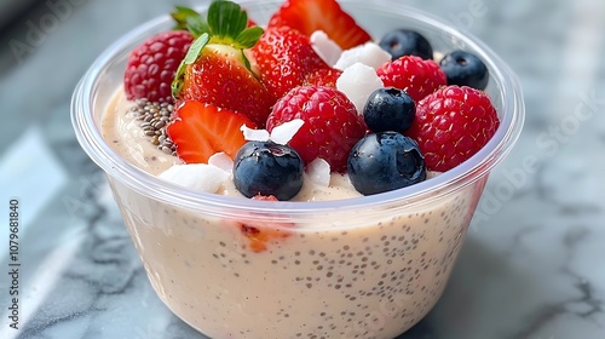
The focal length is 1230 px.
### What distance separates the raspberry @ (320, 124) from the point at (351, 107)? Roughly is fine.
1 cm

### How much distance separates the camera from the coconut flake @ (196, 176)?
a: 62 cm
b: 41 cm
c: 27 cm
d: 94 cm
c

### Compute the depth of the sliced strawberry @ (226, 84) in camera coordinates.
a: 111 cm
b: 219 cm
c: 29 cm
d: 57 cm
c

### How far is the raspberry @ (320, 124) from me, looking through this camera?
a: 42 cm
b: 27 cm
b

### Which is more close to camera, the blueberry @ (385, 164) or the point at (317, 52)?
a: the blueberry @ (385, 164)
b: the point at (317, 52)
a

